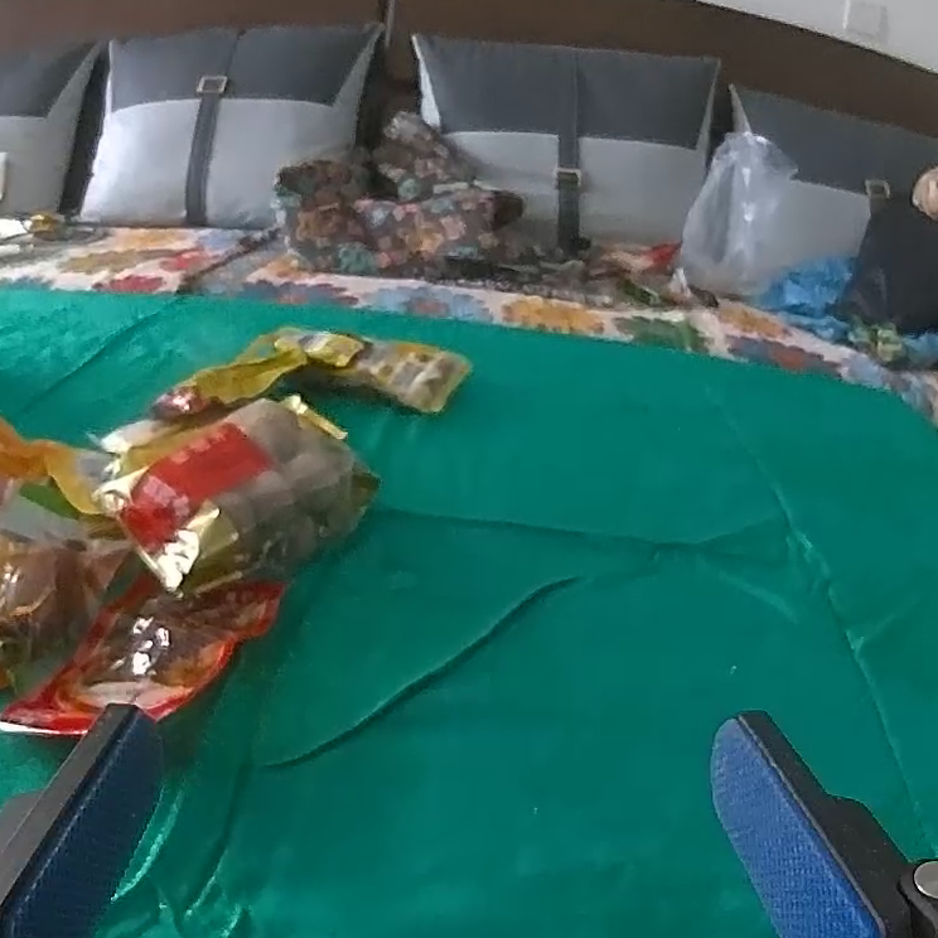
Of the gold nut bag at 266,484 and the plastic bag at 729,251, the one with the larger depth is the plastic bag.
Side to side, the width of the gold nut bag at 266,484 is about 0.076 m.
